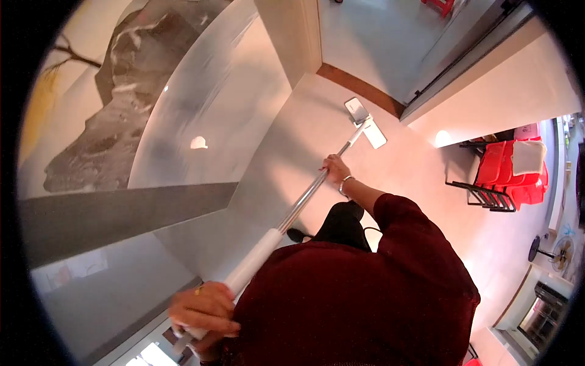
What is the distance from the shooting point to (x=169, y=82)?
1.285 feet

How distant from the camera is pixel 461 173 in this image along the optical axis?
108.7 cm

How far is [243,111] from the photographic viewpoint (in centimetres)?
87.9

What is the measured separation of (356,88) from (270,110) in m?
0.668

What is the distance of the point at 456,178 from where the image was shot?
1103mm

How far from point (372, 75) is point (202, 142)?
1.469m

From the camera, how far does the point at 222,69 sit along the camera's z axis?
0.572 m

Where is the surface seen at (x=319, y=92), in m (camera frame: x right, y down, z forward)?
(0.119, -0.706, 1.319)

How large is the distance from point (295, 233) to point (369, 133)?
0.891 m

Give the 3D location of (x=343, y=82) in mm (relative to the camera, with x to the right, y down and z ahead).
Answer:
(306, -797, 1279)

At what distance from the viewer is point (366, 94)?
1236 mm

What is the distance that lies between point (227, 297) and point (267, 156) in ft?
4.513

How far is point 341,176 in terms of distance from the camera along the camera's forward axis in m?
0.526

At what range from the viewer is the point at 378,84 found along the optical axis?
4.468 ft

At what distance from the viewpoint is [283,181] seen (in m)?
1.515

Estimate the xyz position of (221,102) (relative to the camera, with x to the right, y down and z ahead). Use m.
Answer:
(-0.355, -0.355, 0.701)
